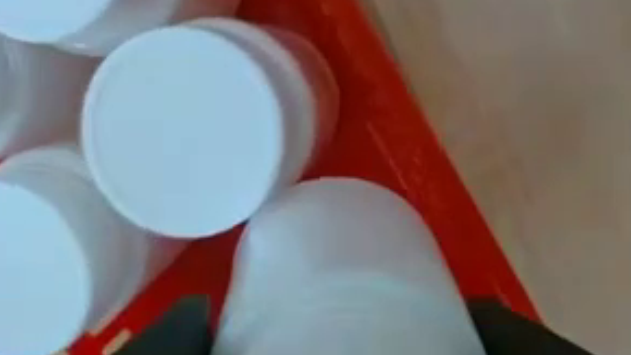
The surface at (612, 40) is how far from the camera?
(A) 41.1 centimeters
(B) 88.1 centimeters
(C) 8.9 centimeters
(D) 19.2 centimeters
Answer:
(D) 19.2 centimeters
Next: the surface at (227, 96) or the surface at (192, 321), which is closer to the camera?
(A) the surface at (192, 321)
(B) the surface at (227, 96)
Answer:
(A) the surface at (192, 321)
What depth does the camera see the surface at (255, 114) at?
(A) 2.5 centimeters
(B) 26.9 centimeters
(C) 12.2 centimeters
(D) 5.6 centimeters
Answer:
(C) 12.2 centimeters
